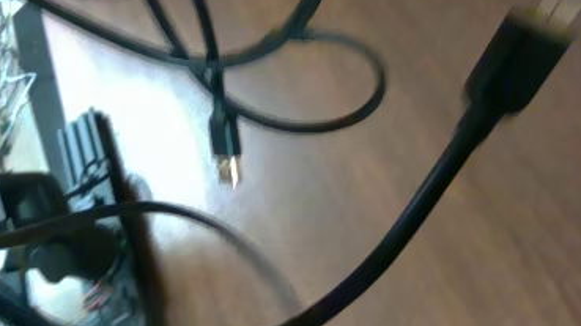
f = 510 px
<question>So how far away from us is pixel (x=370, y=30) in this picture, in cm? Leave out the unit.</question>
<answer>52</answer>
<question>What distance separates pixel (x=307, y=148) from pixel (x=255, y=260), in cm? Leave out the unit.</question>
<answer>12</answer>
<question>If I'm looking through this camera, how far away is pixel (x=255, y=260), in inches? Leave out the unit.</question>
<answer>19</answer>
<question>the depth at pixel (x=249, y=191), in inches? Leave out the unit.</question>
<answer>20</answer>
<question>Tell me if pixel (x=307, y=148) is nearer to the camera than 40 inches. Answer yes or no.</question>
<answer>Yes</answer>
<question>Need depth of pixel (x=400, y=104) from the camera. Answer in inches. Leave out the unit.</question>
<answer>19</answer>
